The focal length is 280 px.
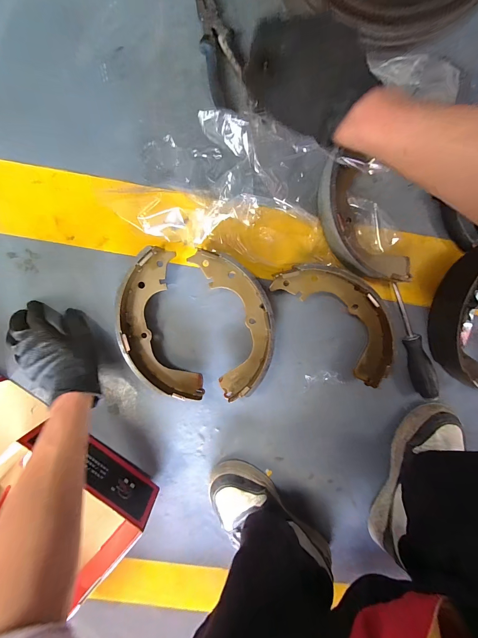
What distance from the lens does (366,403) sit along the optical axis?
0.48m

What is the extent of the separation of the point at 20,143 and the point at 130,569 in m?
0.82

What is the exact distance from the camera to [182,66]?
39.6cm

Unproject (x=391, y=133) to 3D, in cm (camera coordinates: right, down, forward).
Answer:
(11.7, -14.2, 21.5)

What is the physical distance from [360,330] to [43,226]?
0.52 metres

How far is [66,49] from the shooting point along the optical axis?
391mm

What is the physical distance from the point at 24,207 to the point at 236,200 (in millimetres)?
321

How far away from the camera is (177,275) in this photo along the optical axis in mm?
445

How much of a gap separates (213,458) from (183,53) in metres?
0.63

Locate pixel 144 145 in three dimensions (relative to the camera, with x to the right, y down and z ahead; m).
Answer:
(-0.140, -0.256, 0.413)

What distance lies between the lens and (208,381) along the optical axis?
47.3cm

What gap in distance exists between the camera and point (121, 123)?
40.9 cm

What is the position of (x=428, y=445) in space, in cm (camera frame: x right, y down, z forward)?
(30.6, 20.4, 45.1)

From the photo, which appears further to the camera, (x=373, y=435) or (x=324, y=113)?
(x=373, y=435)

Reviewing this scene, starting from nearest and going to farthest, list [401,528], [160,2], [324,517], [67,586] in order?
1. [67,586]
2. [160,2]
3. [401,528]
4. [324,517]

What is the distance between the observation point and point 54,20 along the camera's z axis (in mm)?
382

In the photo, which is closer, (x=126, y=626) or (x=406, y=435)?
(x=406, y=435)

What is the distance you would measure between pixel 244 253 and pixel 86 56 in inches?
13.80

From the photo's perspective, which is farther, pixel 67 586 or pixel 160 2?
pixel 160 2

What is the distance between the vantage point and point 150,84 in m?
0.40

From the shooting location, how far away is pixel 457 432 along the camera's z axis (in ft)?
1.47

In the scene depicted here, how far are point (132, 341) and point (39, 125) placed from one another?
34.3 cm

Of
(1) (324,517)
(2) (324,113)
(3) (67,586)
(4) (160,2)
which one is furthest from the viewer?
(1) (324,517)
